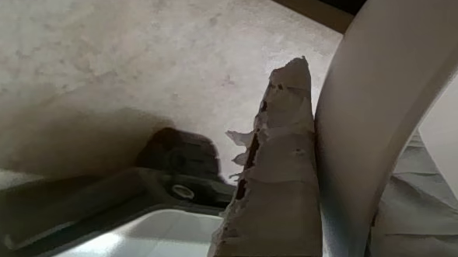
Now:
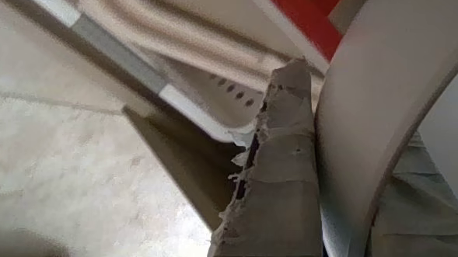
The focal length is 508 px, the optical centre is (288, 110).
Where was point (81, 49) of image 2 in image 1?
out of view
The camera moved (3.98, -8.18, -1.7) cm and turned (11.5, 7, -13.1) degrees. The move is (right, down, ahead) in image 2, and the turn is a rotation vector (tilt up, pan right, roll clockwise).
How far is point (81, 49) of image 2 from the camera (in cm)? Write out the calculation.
Match in image 1: out of view, so can't triangulate
Depth by eye ≈ 48.6 cm
